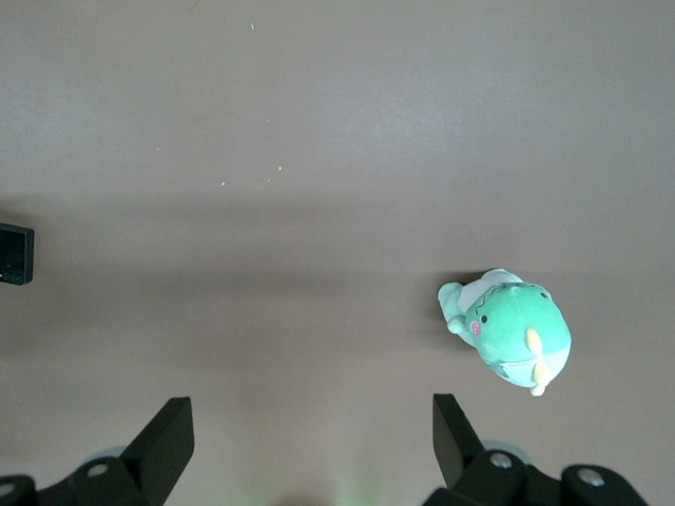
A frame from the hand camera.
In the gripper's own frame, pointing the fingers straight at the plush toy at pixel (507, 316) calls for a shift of 19 cm right and 3 cm down.
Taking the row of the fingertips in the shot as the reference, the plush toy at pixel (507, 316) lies above it.
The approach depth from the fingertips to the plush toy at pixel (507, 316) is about 25 cm.
